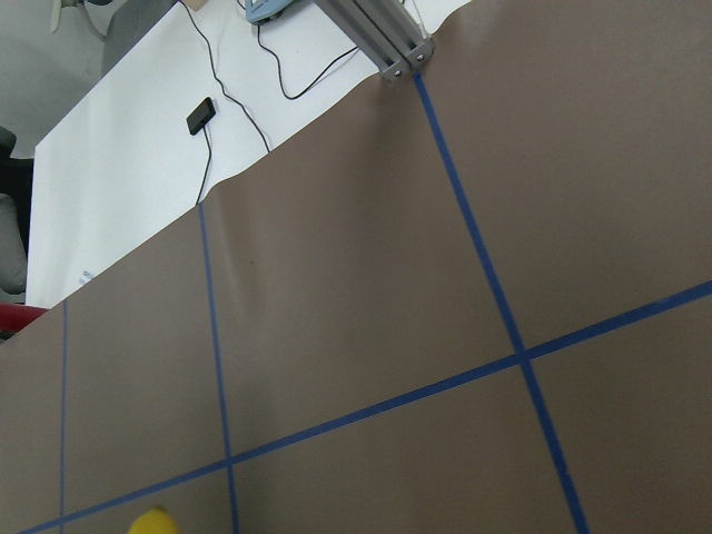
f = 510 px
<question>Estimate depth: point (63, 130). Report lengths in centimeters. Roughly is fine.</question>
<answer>Point (63, 130) sits about 145 centimetres away.</answer>
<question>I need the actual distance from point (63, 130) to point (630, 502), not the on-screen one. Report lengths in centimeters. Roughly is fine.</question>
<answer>That's roughly 159 centimetres.</answer>
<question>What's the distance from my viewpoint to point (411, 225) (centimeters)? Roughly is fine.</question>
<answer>Roughly 58 centimetres.</answer>
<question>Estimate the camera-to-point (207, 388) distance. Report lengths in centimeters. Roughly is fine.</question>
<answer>71 centimetres from the camera.</answer>
